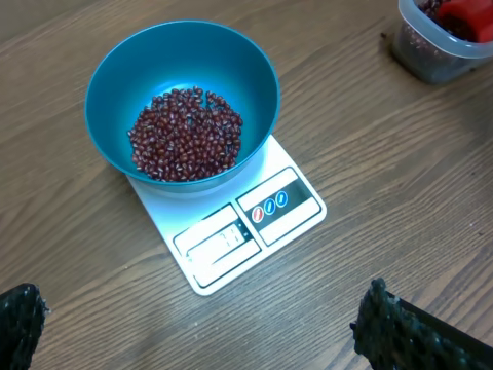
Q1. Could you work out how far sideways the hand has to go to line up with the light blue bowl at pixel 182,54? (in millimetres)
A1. Left 24 mm.

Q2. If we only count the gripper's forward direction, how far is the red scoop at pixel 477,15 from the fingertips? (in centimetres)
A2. 30.5 cm.

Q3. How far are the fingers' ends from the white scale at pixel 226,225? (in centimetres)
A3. 23.1 cm.

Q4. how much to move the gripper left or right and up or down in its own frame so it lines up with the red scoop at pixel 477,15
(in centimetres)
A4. Right 27.4 cm and up 7.9 cm.

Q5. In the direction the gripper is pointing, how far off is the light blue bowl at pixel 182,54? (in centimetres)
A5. 29.4 cm.

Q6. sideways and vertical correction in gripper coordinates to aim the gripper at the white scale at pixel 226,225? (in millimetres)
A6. Right 20 mm and down 105 mm.

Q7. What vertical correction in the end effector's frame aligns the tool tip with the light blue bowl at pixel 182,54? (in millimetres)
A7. Up 42 mm.

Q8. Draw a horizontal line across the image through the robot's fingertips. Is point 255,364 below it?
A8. Yes.

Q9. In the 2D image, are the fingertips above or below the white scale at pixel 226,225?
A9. Below.

